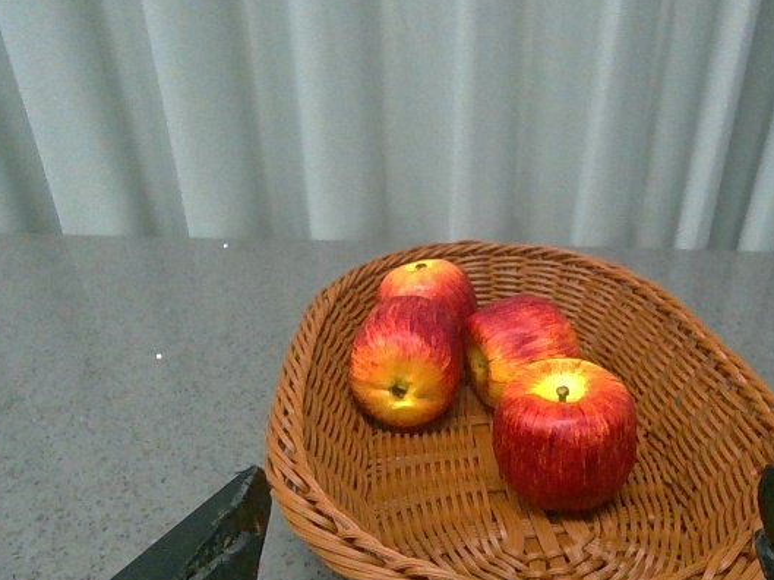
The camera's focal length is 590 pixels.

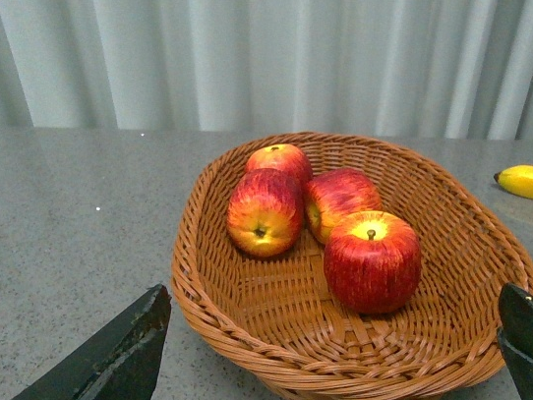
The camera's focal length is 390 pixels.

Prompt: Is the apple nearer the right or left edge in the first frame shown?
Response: right

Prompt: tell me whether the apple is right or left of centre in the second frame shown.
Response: right

